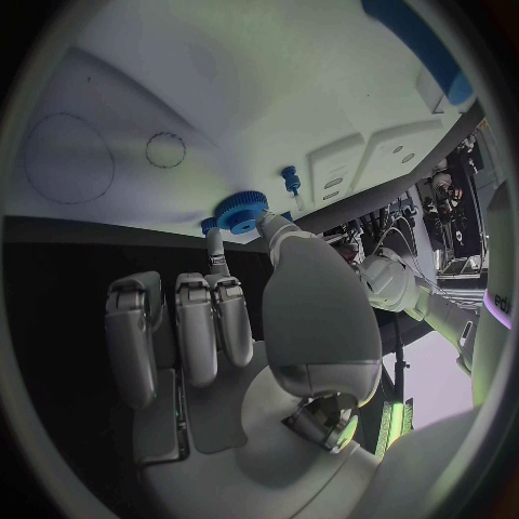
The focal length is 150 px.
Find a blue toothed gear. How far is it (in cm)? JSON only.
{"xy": [238, 213], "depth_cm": 15.1}
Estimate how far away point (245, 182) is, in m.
0.125
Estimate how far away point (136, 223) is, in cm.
11.3
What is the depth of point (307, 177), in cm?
14.5
